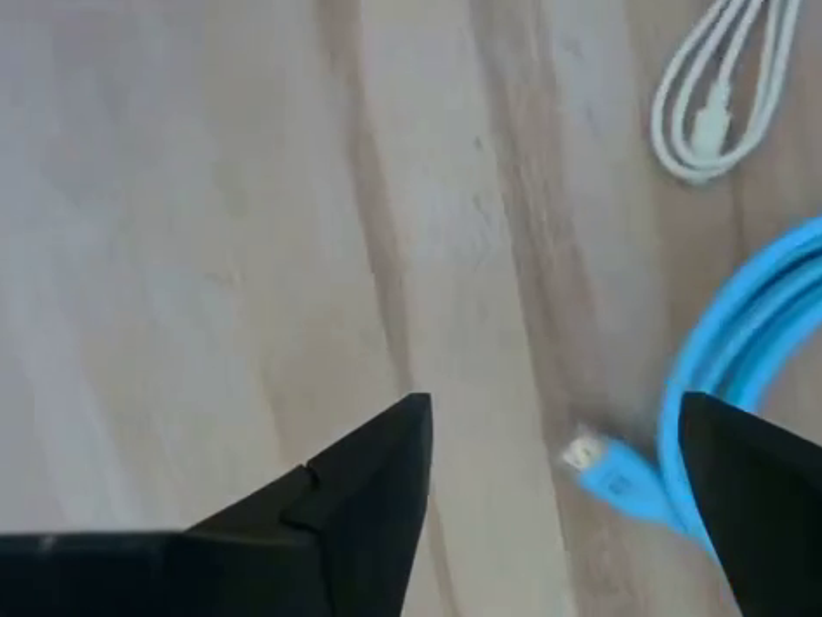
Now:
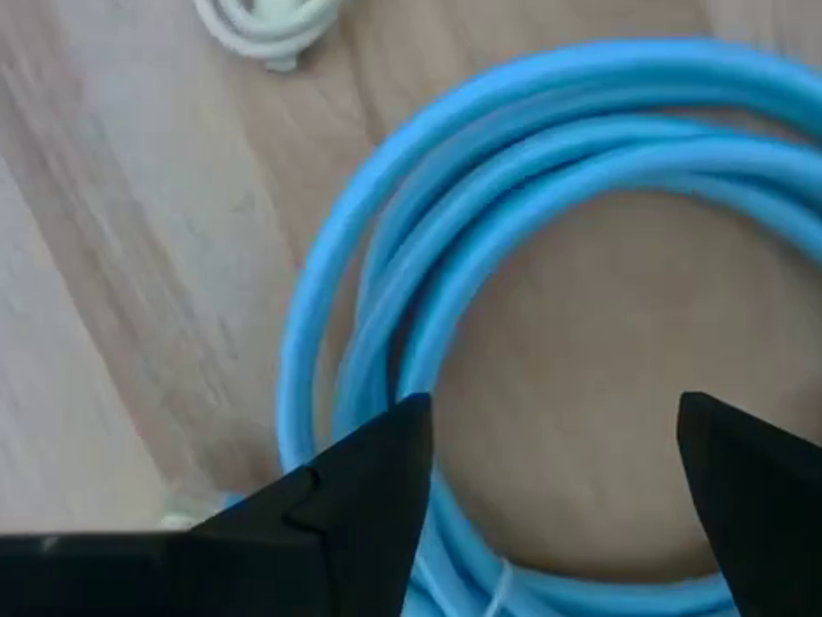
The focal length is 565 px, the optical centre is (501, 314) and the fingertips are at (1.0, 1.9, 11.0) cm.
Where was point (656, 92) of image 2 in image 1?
out of view
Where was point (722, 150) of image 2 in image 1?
out of view
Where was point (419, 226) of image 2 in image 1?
[762, 297]
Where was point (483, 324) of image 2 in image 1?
[799, 374]
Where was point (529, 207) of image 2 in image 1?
out of view
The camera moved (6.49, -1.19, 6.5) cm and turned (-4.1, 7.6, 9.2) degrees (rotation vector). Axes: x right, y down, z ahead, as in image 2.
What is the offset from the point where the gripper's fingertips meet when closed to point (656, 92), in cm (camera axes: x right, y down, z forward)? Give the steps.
Match in image 1: out of view, so can't triangulate
Depth ≈ 9.6 cm
Right of the camera = (x - centre x) * depth / focal length = (656 - 501) * 9.6 / 565 = 2.6 cm
Down from the camera = (y - centre y) * depth / focal length = (92 - 314) * 9.6 / 565 = -3.8 cm
From the fingertips = (right, down, depth) - fingertips = (2.6, -3.8, 9.6) - (1.0, 1.9, 11.0) = (1.6, -5.7, -1.4) cm
If I closed now, would that point be between the fingertips? no
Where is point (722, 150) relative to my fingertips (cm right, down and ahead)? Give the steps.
Match in image 1: out of view, so can't triangulate
Depth ≈ 9.5 cm
Right of the camera = (x - centre x) * depth / focal length = (722 - 501) * 9.5 / 565 = 3.7 cm
Down from the camera = (y - centre y) * depth / focal length = (150 - 314) * 9.5 / 565 = -2.8 cm
From the fingertips = (right, down, depth) - fingertips = (3.7, -2.8, 9.5) - (1.0, 1.9, 11.0) = (2.7, -4.7, -1.5) cm
If I closed now, would that point be between the fingertips? no
